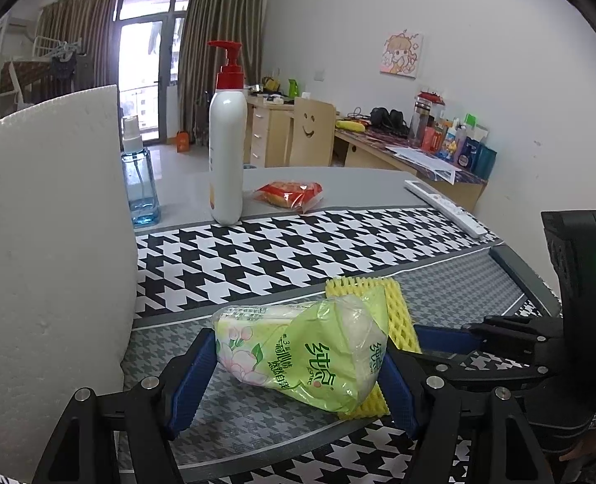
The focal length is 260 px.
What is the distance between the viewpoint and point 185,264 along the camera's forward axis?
8.67 inches

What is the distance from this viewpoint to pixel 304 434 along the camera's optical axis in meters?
0.117

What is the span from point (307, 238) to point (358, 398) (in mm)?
208

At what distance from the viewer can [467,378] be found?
3.34 inches

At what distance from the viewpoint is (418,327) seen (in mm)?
171

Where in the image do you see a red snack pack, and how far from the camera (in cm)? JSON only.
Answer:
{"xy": [290, 193], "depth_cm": 31.5}

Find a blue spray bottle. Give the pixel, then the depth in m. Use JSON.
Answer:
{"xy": [139, 182], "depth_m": 0.232}

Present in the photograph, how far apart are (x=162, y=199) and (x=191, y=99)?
3.362 metres

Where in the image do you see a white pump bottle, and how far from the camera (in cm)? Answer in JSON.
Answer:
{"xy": [227, 157], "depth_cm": 23.0}

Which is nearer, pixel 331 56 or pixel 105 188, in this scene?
pixel 105 188

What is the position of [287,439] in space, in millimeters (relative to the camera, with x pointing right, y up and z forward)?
(-6, -111, 113)

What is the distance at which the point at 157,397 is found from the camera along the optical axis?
6.1 cm

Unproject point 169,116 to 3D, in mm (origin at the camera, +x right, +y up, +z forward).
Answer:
(-1780, 1813, 2960)

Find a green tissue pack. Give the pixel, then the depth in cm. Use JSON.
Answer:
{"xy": [302, 350], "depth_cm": 9.2}

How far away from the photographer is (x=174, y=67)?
258.8cm

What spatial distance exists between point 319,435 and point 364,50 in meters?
1.959

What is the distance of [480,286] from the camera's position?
0.254 m

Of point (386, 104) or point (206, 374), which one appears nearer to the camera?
point (206, 374)

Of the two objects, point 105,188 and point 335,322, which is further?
point 105,188

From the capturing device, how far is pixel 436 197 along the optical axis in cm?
41.7

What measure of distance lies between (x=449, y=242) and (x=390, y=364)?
0.315 metres

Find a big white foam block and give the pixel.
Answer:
(37, 257)
